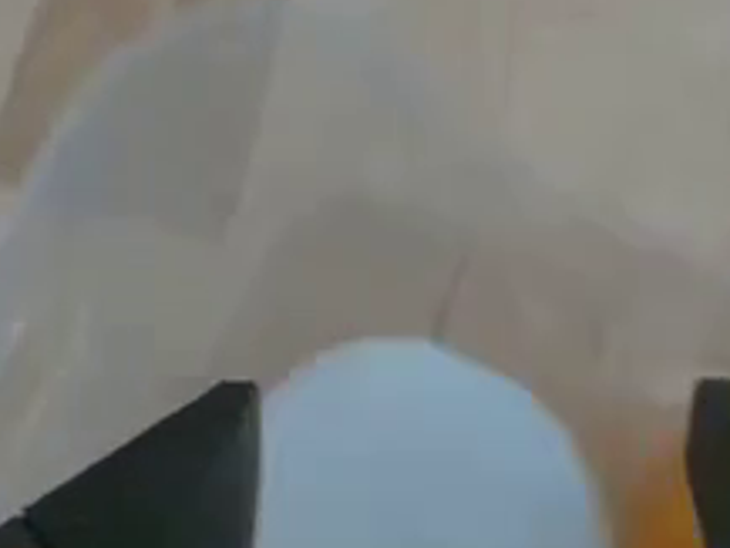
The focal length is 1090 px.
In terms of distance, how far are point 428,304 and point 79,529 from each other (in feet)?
0.415

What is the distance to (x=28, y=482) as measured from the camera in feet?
0.647

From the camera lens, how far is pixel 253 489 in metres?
0.101

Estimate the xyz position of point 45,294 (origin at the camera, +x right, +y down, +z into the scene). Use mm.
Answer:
(-58, 4, 199)

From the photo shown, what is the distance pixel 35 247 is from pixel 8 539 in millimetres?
135

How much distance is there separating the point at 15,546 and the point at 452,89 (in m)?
0.142

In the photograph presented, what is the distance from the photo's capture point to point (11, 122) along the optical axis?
202 millimetres

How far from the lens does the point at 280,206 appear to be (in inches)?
7.78

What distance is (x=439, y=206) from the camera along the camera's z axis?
0.643ft

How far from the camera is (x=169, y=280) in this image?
19.8cm

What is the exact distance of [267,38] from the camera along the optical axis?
7.87 inches

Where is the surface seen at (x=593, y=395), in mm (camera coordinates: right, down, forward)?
(40, 21, 192)

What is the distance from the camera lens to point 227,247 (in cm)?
19.8

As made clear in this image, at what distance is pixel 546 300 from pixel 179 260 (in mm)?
66

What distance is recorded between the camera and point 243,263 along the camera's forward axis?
197mm

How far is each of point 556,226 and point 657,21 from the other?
0.042 metres

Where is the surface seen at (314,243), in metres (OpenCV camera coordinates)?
(-0.009, -0.006, 0.197)

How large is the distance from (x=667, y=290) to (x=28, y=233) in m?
0.116
